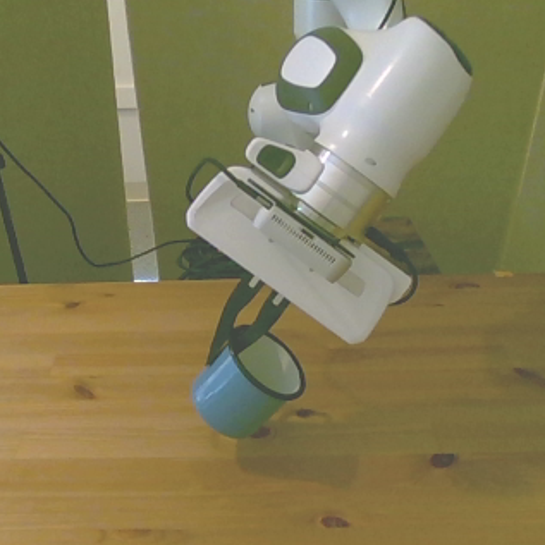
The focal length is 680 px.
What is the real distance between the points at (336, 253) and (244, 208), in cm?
9.0
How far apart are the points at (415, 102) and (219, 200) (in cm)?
18.1
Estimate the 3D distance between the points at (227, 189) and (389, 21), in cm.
28.8
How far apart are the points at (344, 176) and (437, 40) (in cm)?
12.6
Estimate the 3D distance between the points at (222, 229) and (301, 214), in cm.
7.3
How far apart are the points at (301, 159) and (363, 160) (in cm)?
5.1
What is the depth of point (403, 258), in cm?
59.9
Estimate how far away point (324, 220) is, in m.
0.578
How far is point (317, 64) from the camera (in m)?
0.585
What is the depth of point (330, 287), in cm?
60.3
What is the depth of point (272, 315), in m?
0.623
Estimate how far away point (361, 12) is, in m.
0.730
